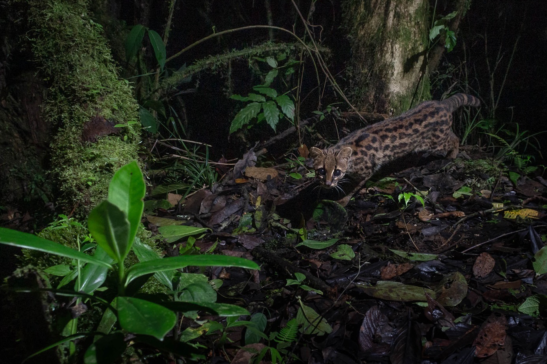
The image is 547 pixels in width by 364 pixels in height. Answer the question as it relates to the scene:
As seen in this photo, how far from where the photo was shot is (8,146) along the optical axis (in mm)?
3819

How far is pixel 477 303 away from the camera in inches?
90.4

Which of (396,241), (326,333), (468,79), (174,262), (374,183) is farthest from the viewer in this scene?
(468,79)

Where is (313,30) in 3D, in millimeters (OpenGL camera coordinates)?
(607, 2263, -5308)

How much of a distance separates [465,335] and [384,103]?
3.66 metres

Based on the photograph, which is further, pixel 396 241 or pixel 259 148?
pixel 259 148

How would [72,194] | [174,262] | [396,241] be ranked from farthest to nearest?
[396,241] → [72,194] → [174,262]

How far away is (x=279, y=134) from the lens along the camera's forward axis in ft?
17.5

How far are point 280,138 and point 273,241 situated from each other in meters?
2.41

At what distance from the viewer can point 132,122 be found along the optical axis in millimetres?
2889

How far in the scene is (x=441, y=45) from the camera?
4879 mm

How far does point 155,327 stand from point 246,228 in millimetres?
2317

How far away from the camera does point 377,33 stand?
4.68 m

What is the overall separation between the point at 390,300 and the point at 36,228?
3021mm

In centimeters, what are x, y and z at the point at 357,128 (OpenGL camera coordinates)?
(127, 81, -535)

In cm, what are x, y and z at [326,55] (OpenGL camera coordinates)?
(78, 185, -518)

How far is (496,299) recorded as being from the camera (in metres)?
2.34

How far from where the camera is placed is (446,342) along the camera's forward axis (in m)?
2.01

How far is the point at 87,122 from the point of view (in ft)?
9.00

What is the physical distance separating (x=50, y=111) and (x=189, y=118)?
2957 mm

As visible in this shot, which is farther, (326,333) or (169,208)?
(169,208)

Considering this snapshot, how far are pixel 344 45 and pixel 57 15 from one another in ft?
11.5

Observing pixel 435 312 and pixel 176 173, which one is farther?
pixel 176 173
